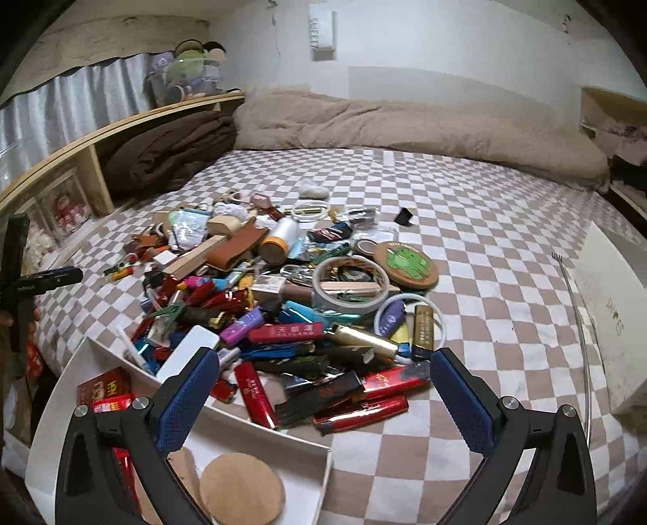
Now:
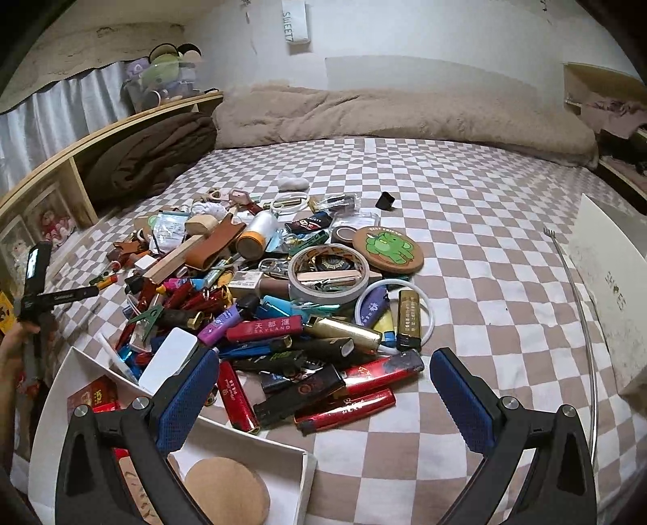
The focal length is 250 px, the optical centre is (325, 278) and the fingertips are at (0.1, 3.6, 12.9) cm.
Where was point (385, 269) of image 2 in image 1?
[403, 284]
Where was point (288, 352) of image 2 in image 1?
[311, 356]
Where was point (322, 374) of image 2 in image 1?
[343, 379]
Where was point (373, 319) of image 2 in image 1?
[390, 330]
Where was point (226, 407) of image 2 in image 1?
[246, 406]
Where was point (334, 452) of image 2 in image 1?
[351, 452]
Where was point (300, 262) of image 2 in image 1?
[323, 271]
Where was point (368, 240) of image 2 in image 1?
[388, 254]
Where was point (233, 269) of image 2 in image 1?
[254, 272]
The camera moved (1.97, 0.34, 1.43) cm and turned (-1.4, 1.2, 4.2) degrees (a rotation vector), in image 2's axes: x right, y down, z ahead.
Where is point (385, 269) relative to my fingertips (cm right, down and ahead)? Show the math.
Same point in image 1: (403, 284)
Lens distortion: too large to triangulate
Depth ≈ 28.5 cm
Right of the camera ≈ 7.0 cm
Down from the camera ≈ -1.0 cm
Offset = (right, down, depth) − fingertips = (7.0, -1.0, 28.5) − (0.1, 3.6, 12.9) = (6.9, -4.6, 15.6) cm
Would the fingertips close on that exact spot? no
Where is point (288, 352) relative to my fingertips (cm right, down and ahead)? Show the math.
Same point in image 1: (311, 356)
Lens distortion: too large to triangulate
Depth ≈ 20.4 cm
Right of the camera ≈ -3.2 cm
Down from the camera ≈ 6.3 cm
Offset = (right, down, depth) − fingertips = (-3.2, 6.3, 20.4) − (0.1, 3.6, 12.9) = (-3.3, 2.7, 7.5) cm
Would the fingertips close on that exact spot? no
